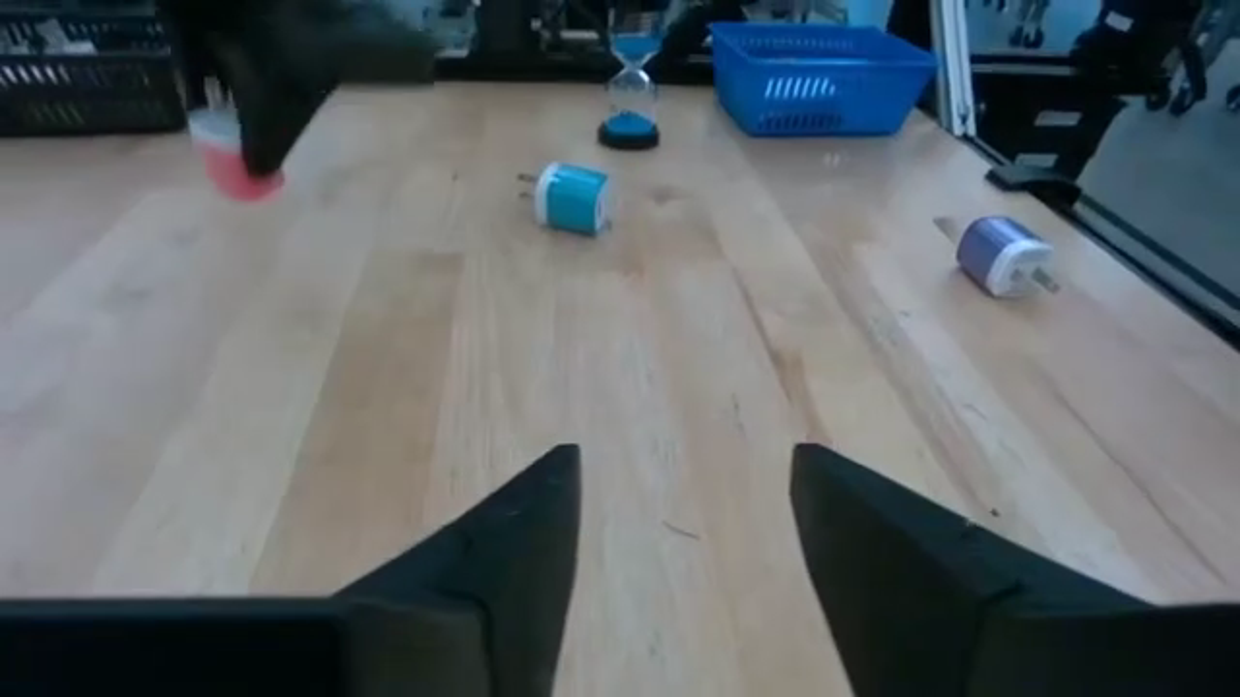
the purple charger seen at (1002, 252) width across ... 1.6 inches.
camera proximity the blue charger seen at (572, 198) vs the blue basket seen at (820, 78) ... The blue charger.
